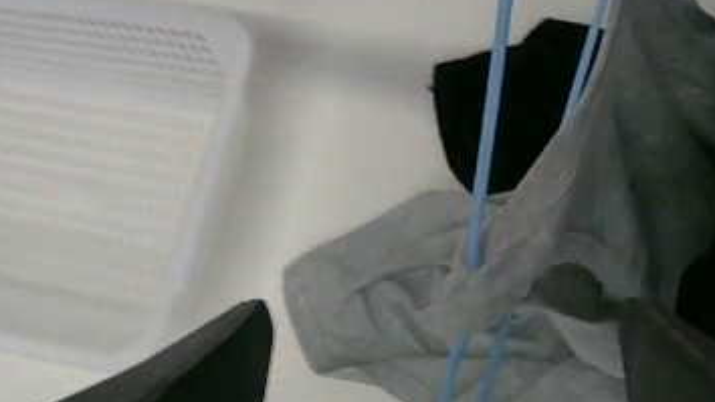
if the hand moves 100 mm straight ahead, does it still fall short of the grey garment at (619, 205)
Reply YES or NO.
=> YES.
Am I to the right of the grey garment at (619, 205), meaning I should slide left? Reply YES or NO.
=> NO.
